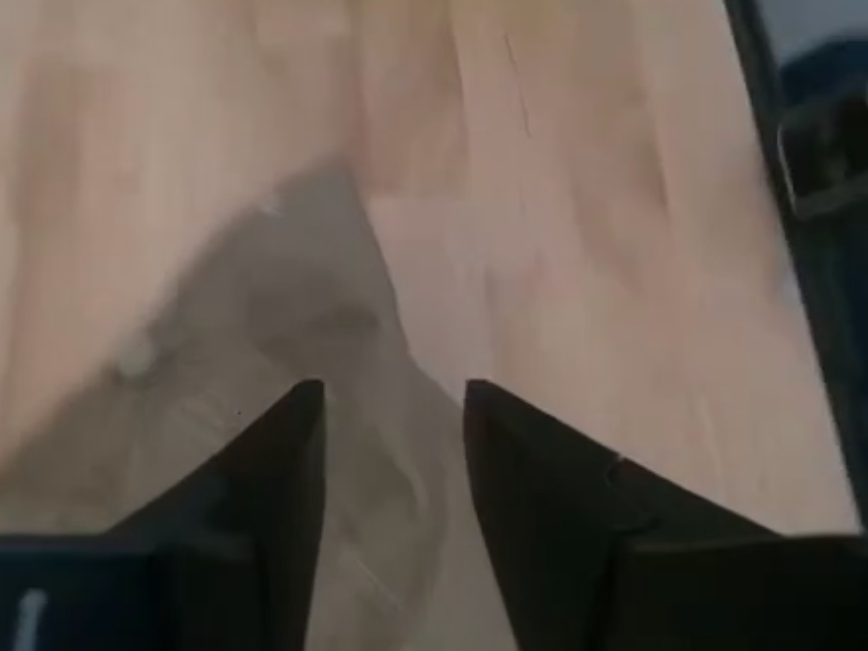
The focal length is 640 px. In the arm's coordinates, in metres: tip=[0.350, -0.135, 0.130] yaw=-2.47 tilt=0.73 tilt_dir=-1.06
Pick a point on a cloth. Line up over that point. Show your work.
Cloth: pixel (277, 316)
Where the gripper would land: (315, 488)
Gap right in the picture ~ -0.017 m
Gap up in the picture ~ 0.065 m
Picture right, in the arm's axes = (cos(yaw), sin(yaw)) = (cos(-2.47), sin(-2.47)) = (-0.783, -0.622)
Picture up, in the arm's axes = (-sin(yaw), cos(yaw)) = (0.622, -0.783)
Move = gap right * picture right + gap up * picture up = -0.017 * (-0.783, -0.622) + 0.065 * (0.622, -0.783) = (0.054, -0.040) m
New position = tip + move = (0.350, -0.135) + (0.054, -0.040) = (0.404, -0.175) m
Distance to move = sqrt(0.054**2 + (-0.040)**2) = 0.067 m
Already lined up (within 0.02 m)? 0.067 >= 0.02, so no
